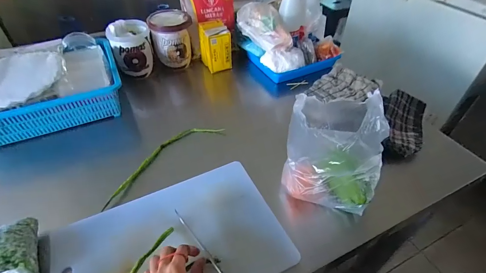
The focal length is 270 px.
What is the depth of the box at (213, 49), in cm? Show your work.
Endpoints: (213, 20), (219, 71)
Real size ≈ 15.6 cm
Apparent size = √((219 − 213)² + (71 − 20)²) = 51 px
Distance from the camera = focal length × real size ÷ apparent size = 270 × 15.6 ÷ 51 = 82.6 cm
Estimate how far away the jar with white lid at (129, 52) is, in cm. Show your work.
Endpoints: (131, 19), (131, 76)
Real size ≈ 16.5 cm
Apparent size = 76 − 19 = 57 px
Distance from the camera = focal length × real size ÷ apparent size = 270 × 16.5 ÷ 57 = 78.2 cm
